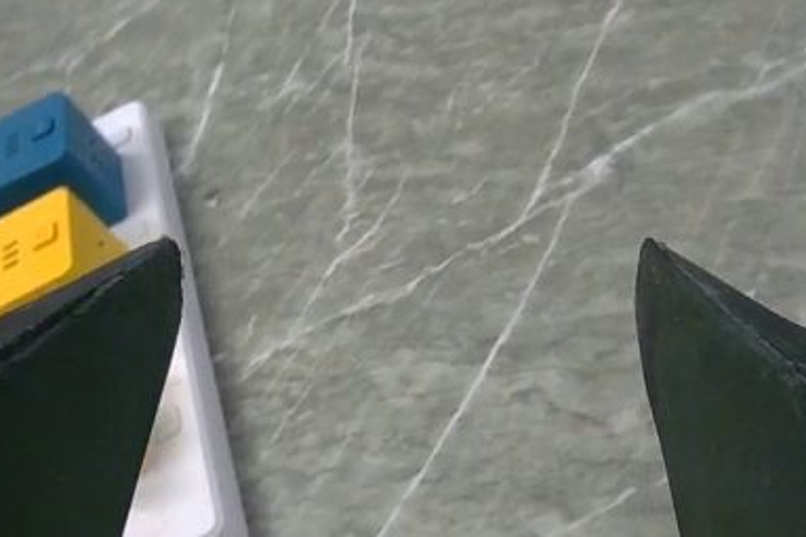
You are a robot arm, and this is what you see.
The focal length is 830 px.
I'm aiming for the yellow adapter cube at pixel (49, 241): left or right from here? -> left
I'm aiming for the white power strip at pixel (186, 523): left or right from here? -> left
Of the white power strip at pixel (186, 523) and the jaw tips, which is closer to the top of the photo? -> the jaw tips
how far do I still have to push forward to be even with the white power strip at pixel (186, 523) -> 2.3cm
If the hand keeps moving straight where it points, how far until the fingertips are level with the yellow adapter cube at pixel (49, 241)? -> 13.7cm
